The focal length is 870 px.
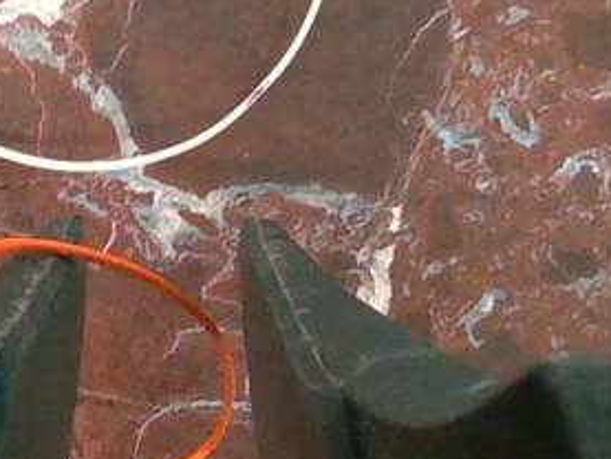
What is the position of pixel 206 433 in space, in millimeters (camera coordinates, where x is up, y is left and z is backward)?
(-48, 24, -209)

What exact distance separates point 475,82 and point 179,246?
9.2 centimetres

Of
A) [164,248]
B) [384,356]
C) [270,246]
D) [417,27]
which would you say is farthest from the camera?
[417,27]

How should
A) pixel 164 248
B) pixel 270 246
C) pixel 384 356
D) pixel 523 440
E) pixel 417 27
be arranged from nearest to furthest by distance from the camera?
pixel 523 440 < pixel 384 356 < pixel 270 246 < pixel 164 248 < pixel 417 27

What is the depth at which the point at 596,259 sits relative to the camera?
9.70 inches

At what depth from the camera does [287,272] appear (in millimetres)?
112

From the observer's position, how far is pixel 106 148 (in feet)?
0.678

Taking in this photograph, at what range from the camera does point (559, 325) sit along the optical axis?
241 millimetres

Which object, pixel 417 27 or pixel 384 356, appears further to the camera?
pixel 417 27

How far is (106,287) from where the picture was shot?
204mm

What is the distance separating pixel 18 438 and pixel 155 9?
157mm

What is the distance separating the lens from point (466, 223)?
23.5 centimetres

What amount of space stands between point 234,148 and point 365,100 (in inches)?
1.49

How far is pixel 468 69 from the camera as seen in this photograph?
9.44 inches

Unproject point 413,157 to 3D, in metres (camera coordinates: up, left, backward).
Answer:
(0.019, -0.027, -0.232)

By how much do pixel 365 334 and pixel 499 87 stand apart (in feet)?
0.533

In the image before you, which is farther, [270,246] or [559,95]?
[559,95]

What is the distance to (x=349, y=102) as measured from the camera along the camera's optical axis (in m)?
0.228

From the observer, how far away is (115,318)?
0.671 ft

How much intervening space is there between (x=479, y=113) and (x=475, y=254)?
3.8 cm

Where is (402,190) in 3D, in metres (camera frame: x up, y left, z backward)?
(0.010, -0.024, -0.231)

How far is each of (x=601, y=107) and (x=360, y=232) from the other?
0.263ft

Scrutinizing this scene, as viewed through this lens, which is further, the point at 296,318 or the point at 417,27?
the point at 417,27
